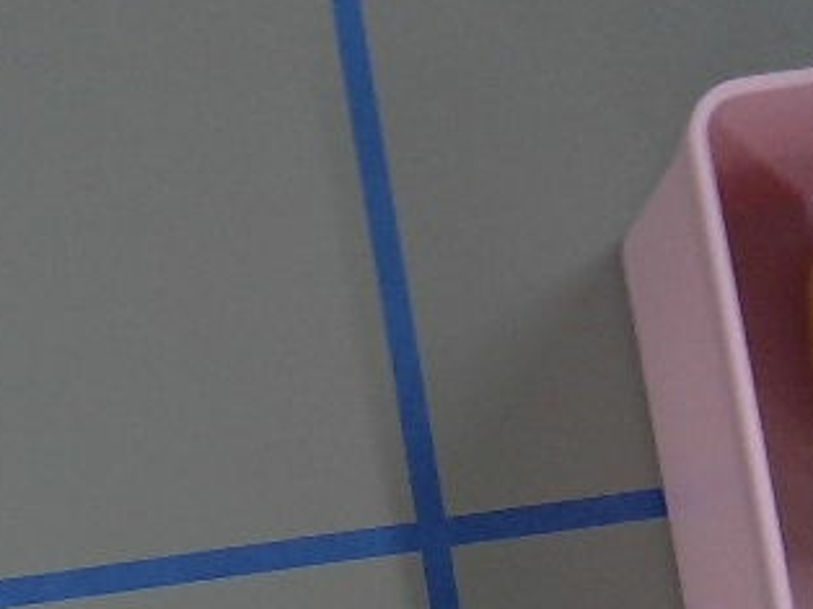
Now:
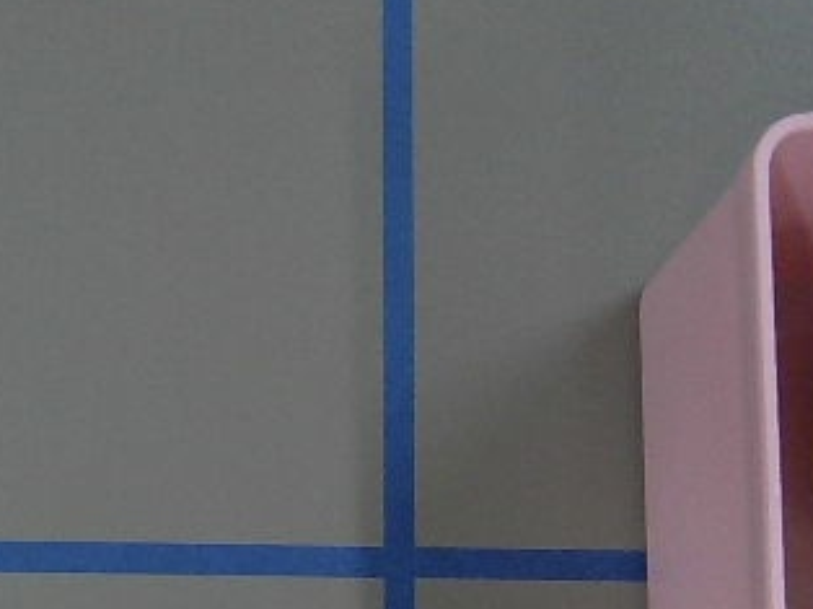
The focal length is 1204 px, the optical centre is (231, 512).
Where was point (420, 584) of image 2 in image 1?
[456, 551]
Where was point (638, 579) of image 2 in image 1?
[659, 515]
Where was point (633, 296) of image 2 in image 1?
[614, 255]
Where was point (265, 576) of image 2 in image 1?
[311, 567]
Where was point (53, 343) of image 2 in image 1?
[86, 385]
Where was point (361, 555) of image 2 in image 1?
[397, 533]
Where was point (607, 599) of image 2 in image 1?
[632, 539]
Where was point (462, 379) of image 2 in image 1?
[467, 357]
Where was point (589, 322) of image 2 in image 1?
[579, 283]
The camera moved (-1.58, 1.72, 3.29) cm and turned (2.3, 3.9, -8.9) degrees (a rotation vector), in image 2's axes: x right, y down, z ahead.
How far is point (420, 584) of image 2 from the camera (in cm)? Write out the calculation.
In image 1: (456, 551)
Lens distortion: small
With the camera's turn undone = (456, 551) rotated by (-2.3, -3.9, 8.9) degrees = (361, 626)
Parallax in x = 361 - 420 = -59 px
Pixels from centre = 361 - 231 = 130 px
Depth = (focal length * move right - pixels from centre * move ahead) / parallax = (1204 * (-1.58) - 130 * 3.29) / (-59) = (-1902.32 - 427.7) / (-59) = -2330.02 / (-59) = 39.5 cm
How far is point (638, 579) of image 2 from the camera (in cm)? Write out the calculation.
In image 1: (659, 515)
Lens distortion: small
With the camera's turn undone = (659, 515) rotated by (-2.3, -3.9, 8.9) degrees = (561, 621)
Parallax in x = 561 - 638 = -77 px
Pixels from centre = 561 - 231 = 330 px
Depth = (focal length * move right - pixels from centre * move ahead) / parallax = (1204 * (-1.58) - 330 * 3.29) / (-77) = (-1902.32 - 1085.7) / (-77) = -2988.02 / (-77) = 38.8 cm
